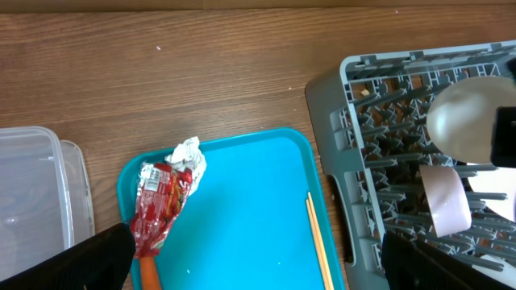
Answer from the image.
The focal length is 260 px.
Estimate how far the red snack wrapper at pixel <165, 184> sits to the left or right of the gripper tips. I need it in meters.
left 0.13 meters
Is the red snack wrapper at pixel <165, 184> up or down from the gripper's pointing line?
down
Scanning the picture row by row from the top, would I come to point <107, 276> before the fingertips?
no
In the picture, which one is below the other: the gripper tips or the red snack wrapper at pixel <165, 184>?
the gripper tips
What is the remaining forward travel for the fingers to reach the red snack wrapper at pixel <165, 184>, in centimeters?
23 centimeters
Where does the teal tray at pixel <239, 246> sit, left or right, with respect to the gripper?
left
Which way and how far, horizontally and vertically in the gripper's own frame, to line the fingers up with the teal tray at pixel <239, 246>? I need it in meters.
left 0.03 meters, down 0.25 meters
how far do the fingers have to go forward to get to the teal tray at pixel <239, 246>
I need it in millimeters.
224 millimeters
